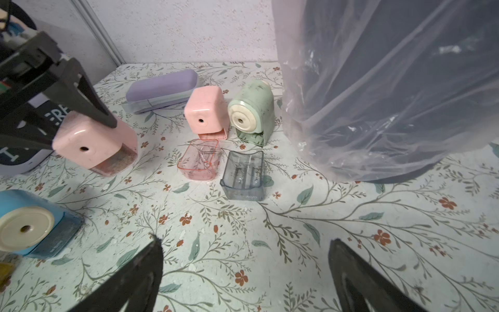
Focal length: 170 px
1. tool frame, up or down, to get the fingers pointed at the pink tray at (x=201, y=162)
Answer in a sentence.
For pointing at the pink tray at (x=201, y=162), the required vertical shift in the gripper frame is down.
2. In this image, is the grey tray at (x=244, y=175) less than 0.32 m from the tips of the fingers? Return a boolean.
True
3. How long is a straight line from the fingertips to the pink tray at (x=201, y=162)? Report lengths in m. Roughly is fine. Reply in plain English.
Straight-line range from the fingertips to the pink tray at (x=201, y=162): 0.23 m.
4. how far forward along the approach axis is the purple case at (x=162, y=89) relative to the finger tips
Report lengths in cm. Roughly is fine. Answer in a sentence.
Measured along the approach axis, the fingertips are short of the purple case at (x=162, y=89) by 37 cm.
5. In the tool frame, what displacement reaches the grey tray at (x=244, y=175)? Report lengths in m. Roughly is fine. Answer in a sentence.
In the end effector's own frame, reaching the grey tray at (x=244, y=175) takes a move of 0.01 m left, 0.07 m down and 0.17 m forward.
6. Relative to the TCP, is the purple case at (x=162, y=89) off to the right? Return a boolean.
False
